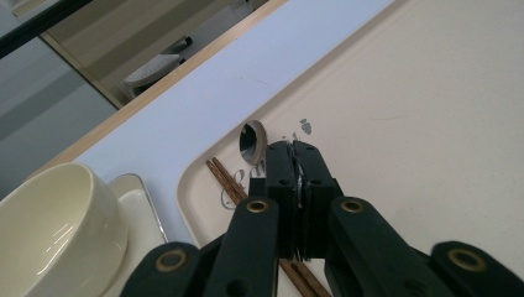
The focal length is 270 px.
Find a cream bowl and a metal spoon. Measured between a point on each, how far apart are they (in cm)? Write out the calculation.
Cream bowl: at (50, 223), depth ≈ 23.3 cm
Metal spoon: at (251, 140), depth ≈ 22.3 cm
Difference across the image ≈ 19.1 cm
Depth difference = 23.3 − 22.3 = 1.0 cm
Straight-line distance = √(difference across the image² + depth difference²) = √(19.1² + 1.0²) = 19.1 cm
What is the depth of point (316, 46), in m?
0.307
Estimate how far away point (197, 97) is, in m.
0.339
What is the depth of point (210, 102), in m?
0.321
